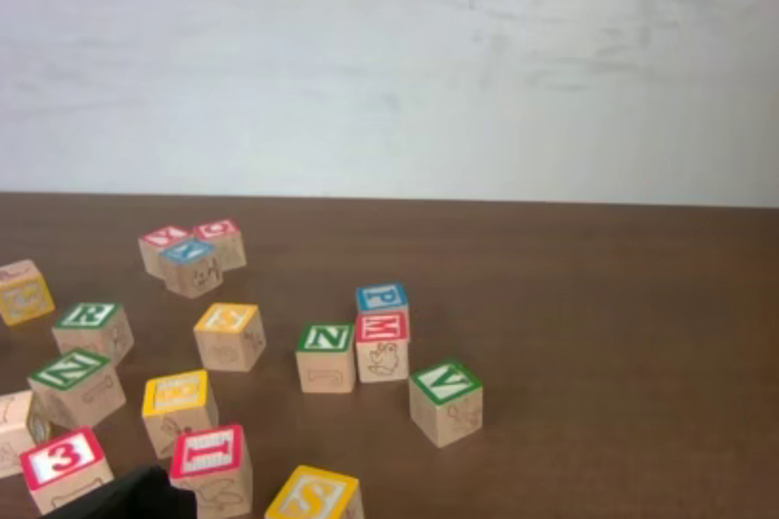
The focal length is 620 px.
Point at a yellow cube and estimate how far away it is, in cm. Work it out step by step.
Position in the image: (14, 280)
Edge pixels: (9, 265), (28, 319)
Span in the image = sqrt((28 - 9)^2 + (319 - 265)^2) = 57 px
True span: about 4.0 cm
Distance from the camera = focal length * true span / span in the image = 620 * 4.0 / 57 = 43.5 cm
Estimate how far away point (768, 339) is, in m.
0.427
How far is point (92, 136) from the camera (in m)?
0.599
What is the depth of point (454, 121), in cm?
58.9
